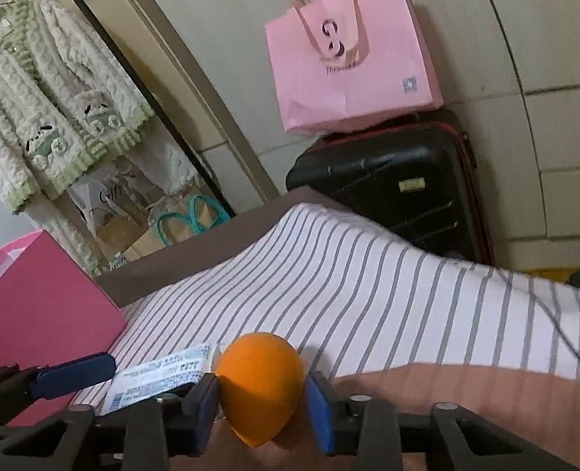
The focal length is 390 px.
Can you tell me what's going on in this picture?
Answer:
A gripper's dark, ridged fingers are close to an orange rounded object by a striped cloth on a brown surface, with a pink bag on a black seat behind.
Kindly provide the distance between the point seen at (45, 97) and the point at (524, 430).
Answer:
Straight-line distance, the point seen at (45, 97) to the point at (524, 430): 121.8 centimeters.
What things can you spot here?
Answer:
Orange rounded object, striped cloth, pink bag, black seat, pink box-like object, white packet, patterned fabric, dark gripper fingers
The point seen at (518, 422) or the point seen at (45, 97): which one is nearer the camera?
Answer:
The point seen at (518, 422) and the point seen at (45, 97) differ in depth, and the closer of them is the point seen at (518, 422).
From where the camera sits, does the orange egg-shaped sponge seen at (259, 386) lie nearer than the point at (146, 200)?
Answer:
yes
how far the point seen at (518, 422) from the orange egg-shaped sponge seen at (259, 386)
Answer:
The point seen at (518, 422) and the orange egg-shaped sponge seen at (259, 386) are 9.7 centimeters apart.
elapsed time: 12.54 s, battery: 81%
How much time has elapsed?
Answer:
12.54 s
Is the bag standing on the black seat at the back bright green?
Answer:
No, the bag on the black seat is pink.
